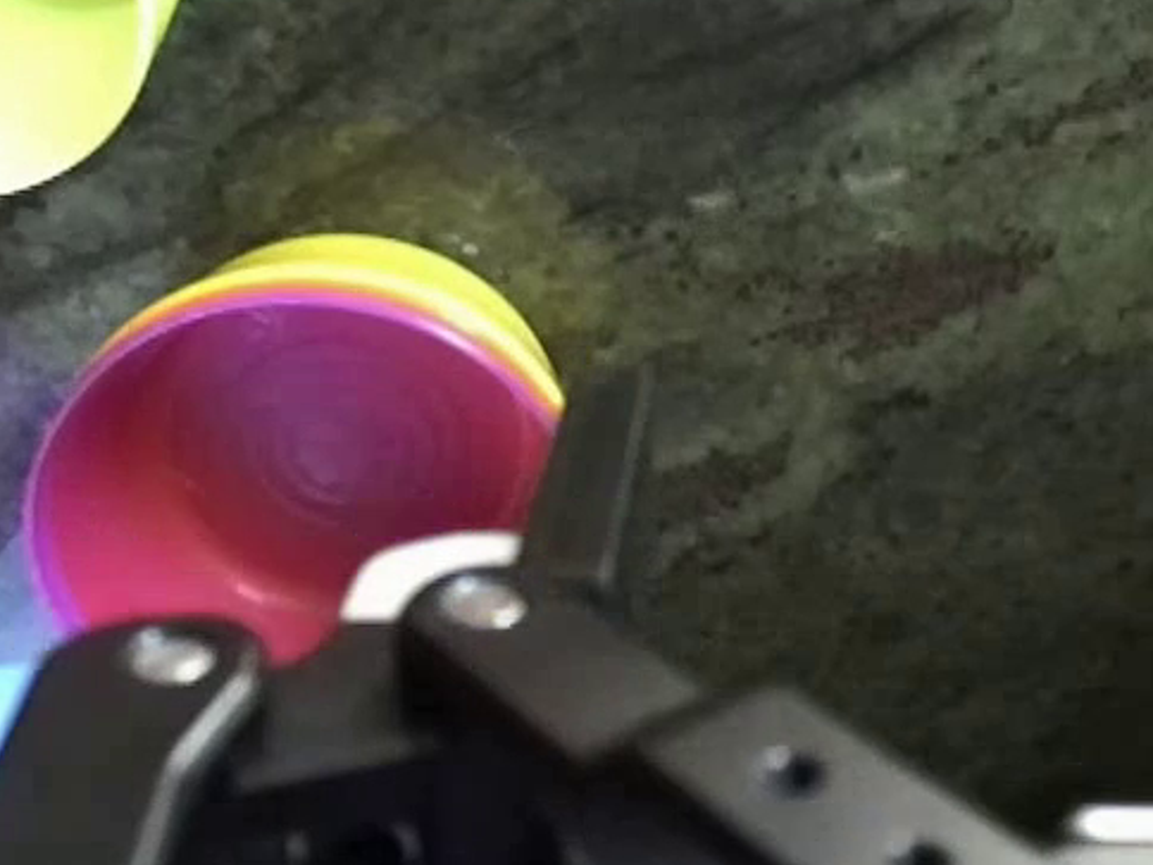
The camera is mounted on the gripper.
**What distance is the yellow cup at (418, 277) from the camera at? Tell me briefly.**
The depth is 38.0 cm.

